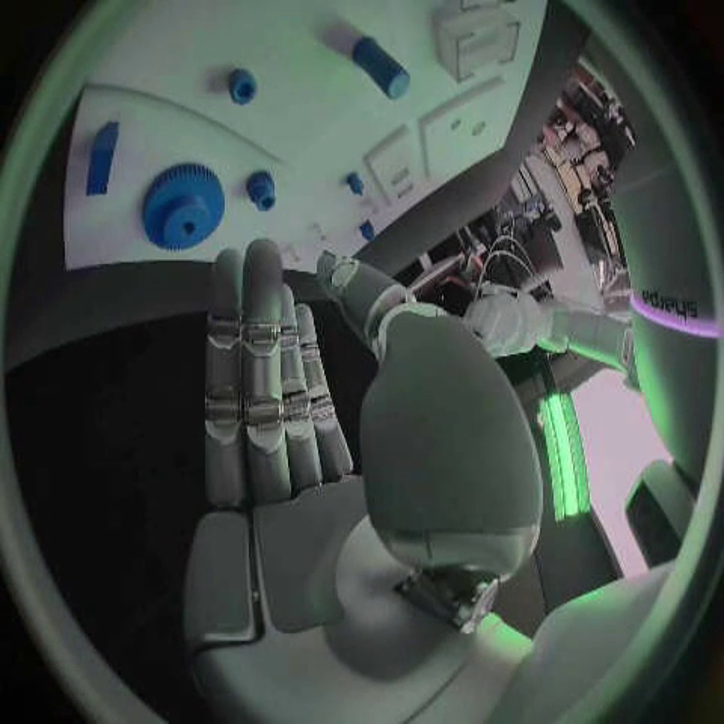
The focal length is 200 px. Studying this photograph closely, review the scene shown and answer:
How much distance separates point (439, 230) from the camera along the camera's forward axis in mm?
512

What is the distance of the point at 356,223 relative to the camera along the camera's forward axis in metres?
0.28

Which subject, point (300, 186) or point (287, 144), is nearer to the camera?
point (287, 144)

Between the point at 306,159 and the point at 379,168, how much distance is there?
0.09 metres

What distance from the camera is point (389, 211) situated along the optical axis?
0.30 meters

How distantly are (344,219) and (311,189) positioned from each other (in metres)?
0.09

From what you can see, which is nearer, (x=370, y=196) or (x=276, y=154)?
(x=276, y=154)

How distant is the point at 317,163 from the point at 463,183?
32.6 cm

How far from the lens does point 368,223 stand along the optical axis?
29.3 cm

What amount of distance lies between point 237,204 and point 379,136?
140 millimetres

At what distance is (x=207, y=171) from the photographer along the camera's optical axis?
9.2 centimetres

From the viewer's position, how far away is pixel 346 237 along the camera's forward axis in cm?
30.5

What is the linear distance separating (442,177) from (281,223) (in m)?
0.26

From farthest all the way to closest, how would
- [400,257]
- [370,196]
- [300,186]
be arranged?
[400,257] → [370,196] → [300,186]

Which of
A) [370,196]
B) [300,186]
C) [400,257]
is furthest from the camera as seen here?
[400,257]

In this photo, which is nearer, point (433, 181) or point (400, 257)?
point (433, 181)

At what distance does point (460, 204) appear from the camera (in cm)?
40.2

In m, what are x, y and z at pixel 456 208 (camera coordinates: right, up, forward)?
(0.249, 0.304, 0.416)

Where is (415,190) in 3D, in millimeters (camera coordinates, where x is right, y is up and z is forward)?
(92, 213, 266)

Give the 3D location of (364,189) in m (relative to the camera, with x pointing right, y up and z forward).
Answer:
(0.010, 0.171, 0.218)

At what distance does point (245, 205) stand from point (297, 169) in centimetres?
5.3

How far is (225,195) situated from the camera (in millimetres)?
122

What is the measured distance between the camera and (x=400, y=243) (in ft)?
1.51
